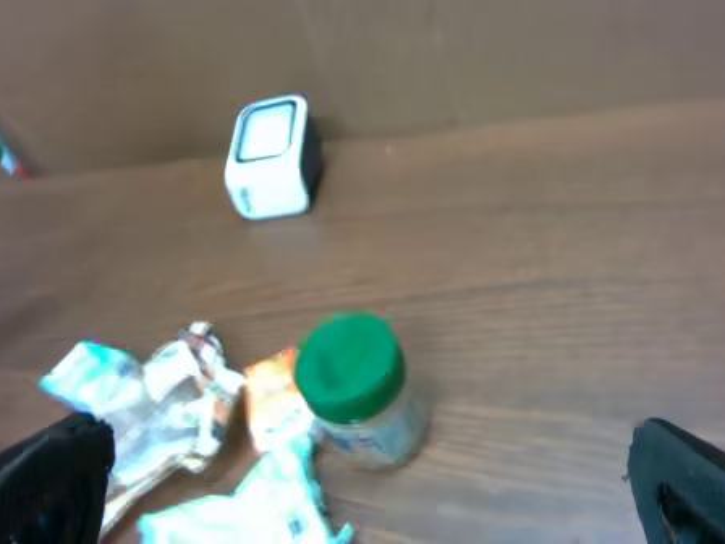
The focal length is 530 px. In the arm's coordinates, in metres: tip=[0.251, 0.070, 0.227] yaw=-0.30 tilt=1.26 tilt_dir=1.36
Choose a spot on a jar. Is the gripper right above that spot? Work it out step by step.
Jar: at (351, 386)
Where the gripper would land: below the picture
Error right in the picture ~ -0.061 m
Error up in the picture ~ 0.116 m
Picture right, in the arm's axes = (cos(yaw), sin(yaw)) = (cos(-0.30), sin(-0.30)) = (0.955, -0.296)
Picture up, in the arm's axes = (-sin(yaw), cos(yaw)) = (0.296, 0.955)
Move = error right * picture right + error up * picture up = -0.061 * (0.955, -0.296) + 0.116 * (0.296, 0.955) = (-0.024, 0.129) m
Target = tip + move = (0.251, 0.070) + (-0.024, 0.129) = (0.227, 0.199) m
Distance to move = sqrt((-0.024)**2 + 0.129**2) = 0.131 m
Lined up (within 0.02 m)? 0.131 >= 0.02, so no
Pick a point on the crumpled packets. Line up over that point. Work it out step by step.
Crumpled packets: at (175, 399)
Where the gripper would land: below the picture
Error right in the picture ~ -0.220 m
Error up in the picture ~ 0.163 m
Picture right, in the arm's axes = (cos(yaw), sin(yaw)) = (cos(-0.30), sin(-0.30)) = (0.955, -0.296)
Picture up, in the arm's axes = (-sin(yaw), cos(yaw)) = (0.296, 0.955)
Move = error right * picture right + error up * picture up = -0.220 * (0.955, -0.296) + 0.163 * (0.296, 0.955) = (-0.162, 0.221) m
Target = tip + move = (0.251, 0.070) + (-0.162, 0.221) = (0.089, 0.291) m
Distance to move = sqrt((-0.162)**2 + 0.221**2) = 0.274 m
Lined up before moving (within 0.02 m)? 0.274 >= 0.02, so no
